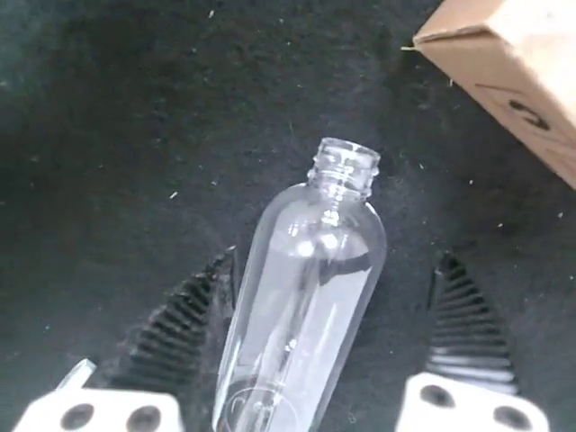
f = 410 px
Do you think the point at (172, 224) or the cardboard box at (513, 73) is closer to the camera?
The cardboard box at (513, 73)
